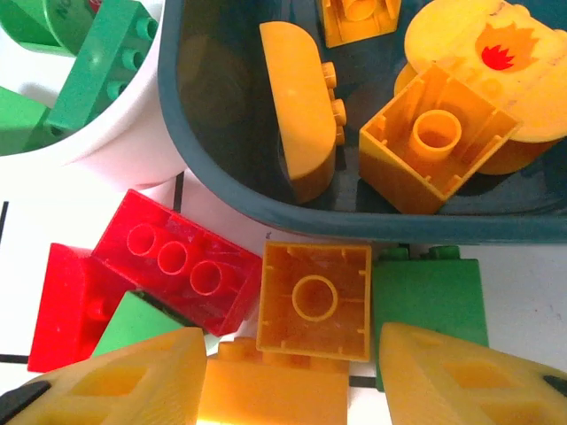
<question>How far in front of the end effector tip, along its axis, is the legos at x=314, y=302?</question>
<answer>~18 mm</answer>
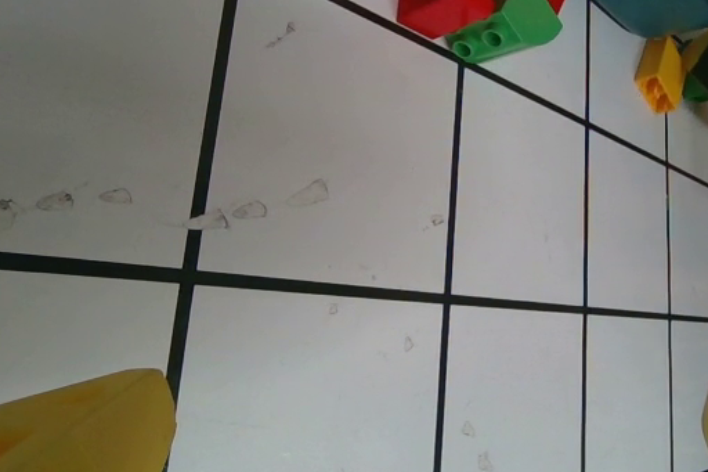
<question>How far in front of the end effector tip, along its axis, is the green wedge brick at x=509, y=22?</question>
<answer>~147 mm</answer>
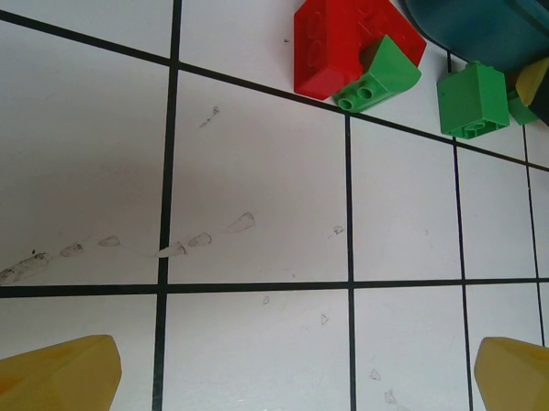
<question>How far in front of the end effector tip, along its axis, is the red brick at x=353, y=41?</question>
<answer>~131 mm</answer>
